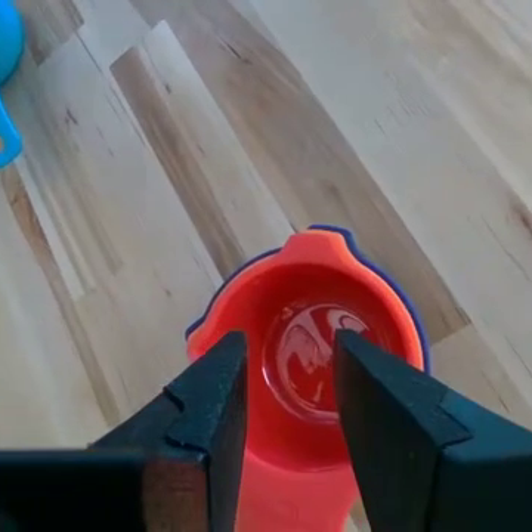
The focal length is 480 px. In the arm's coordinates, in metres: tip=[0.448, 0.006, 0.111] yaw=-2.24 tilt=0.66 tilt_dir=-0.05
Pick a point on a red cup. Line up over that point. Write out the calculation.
Red cup: pixel (331, 285)
Where the gripper would land: (382, 347)
Offset right in the image ≈ -0.007 m
Offset up in the image ≈ 0.022 m
Image right, in the arm's axes = (cos(yaw), sin(yaw)) = (cos(-2.24), sin(-2.24)) = (-0.620, -0.784)
Image up, in the arm's axes = (-sin(yaw), cos(yaw)) = (0.784, -0.620)
Move = offset right · image right + offset up · image up = -0.007 · (-0.620, -0.784) + 0.022 · (0.784, -0.620) = (0.022, -0.008) m
New position = tip + move = (0.448, 0.006) + (0.022, -0.008) = (0.470, -0.002) m
Distance to move = √(0.022² + (-0.008)²) = 0.023 m
Lined up before the move (within 0.02 m)? 0.023 ≥ 0.02, so no
